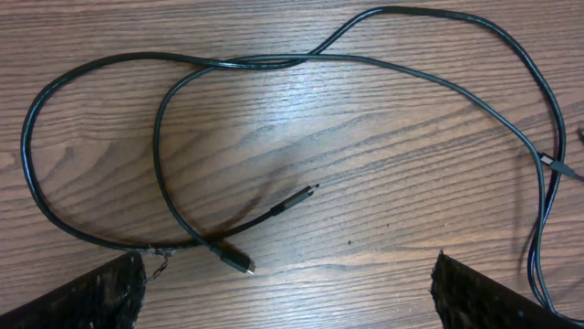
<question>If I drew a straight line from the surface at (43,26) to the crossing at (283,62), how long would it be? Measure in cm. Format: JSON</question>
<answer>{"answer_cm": 16.6}</answer>
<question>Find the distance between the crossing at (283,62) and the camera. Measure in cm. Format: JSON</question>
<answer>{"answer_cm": 22.5}</answer>
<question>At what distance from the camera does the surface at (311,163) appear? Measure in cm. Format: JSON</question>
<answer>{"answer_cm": 24.2}</answer>
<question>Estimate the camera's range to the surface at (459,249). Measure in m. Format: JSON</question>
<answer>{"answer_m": 0.275}</answer>
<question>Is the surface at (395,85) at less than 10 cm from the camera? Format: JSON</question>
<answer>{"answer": false}</answer>
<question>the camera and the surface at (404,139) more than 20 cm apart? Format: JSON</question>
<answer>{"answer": true}</answer>
